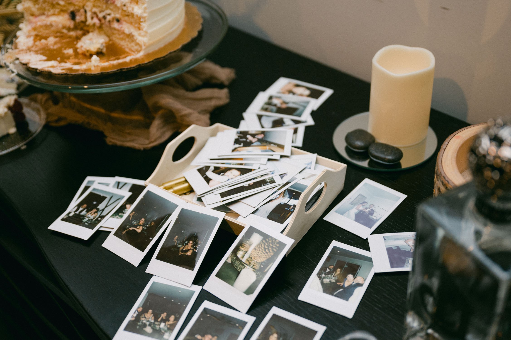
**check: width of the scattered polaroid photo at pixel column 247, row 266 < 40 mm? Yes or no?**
no

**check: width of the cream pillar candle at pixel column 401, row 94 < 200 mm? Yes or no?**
yes

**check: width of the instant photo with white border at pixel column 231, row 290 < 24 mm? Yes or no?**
no

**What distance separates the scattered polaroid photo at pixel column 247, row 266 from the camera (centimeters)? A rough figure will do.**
61

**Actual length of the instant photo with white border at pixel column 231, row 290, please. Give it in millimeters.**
91

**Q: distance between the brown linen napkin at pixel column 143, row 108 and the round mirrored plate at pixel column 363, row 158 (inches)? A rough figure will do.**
13

